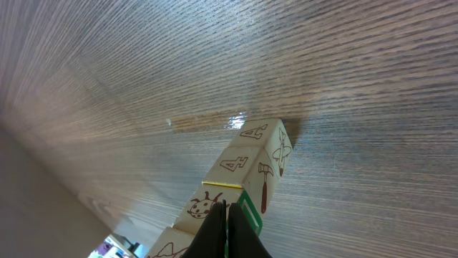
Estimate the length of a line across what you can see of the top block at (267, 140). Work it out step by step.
True size ≈ 3.9 cm
Edges: (242, 125), (290, 154)
Apparent size = √((290 - 242)² + (154 - 125)²) = 56 px
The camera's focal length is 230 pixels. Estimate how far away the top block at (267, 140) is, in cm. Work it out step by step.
Depth = focal length · true size / apparent size = 230 · 3.9 / 56 = 16.0 cm
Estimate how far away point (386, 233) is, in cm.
17.5
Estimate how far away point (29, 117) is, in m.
0.44
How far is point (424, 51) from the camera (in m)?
0.10
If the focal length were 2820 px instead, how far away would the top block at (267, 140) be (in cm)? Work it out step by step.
Depth = focal length · true size / apparent size = 2820 · 3.9 / 56 = 196.4 cm
